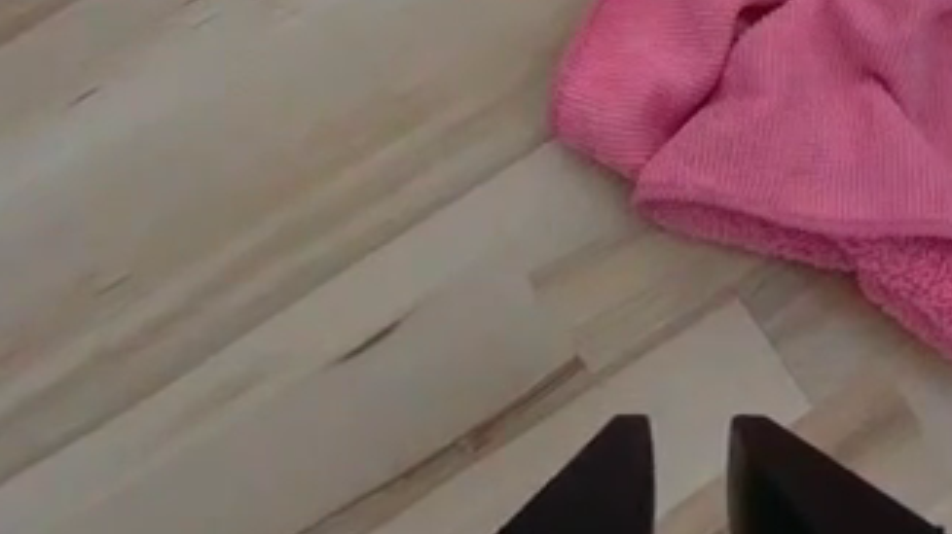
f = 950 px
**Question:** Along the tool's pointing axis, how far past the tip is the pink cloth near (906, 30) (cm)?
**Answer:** 18.7 centimetres

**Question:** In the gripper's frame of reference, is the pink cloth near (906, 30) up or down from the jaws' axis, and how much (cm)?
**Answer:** 3.7 centimetres up

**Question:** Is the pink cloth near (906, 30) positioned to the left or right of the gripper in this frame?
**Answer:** Right

